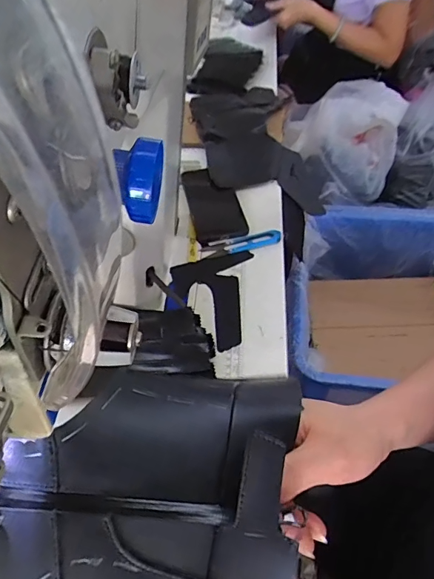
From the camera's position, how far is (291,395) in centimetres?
28.4

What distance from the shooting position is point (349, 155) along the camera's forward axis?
95.2 cm

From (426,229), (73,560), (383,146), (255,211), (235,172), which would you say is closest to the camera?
(73,560)

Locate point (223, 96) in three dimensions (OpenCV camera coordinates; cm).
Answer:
(1.2, -38.1, 84.1)

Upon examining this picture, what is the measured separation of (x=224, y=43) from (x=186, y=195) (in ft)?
1.950

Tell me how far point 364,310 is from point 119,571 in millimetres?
810

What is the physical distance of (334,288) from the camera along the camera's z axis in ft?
3.080

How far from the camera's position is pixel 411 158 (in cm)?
102.2

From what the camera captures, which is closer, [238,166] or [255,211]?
[255,211]

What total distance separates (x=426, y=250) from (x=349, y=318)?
21.5 cm

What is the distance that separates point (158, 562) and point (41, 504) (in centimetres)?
6.6

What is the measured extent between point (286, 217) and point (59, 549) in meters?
0.531

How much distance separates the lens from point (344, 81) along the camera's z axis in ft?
3.408

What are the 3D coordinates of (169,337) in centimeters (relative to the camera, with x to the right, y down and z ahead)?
(-5.4, 5.4, 48.2)

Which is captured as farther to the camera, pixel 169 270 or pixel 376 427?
pixel 169 270

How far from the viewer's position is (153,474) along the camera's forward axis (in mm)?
262

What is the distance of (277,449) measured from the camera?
0.745 feet

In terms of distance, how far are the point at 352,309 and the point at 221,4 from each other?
3.096 ft

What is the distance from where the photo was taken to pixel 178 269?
0.578 m

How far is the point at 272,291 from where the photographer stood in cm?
57.1

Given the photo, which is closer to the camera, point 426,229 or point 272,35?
point 426,229

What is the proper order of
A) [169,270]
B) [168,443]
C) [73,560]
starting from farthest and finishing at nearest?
[169,270] → [168,443] → [73,560]

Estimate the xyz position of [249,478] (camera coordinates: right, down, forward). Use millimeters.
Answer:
(17, 99, 224)
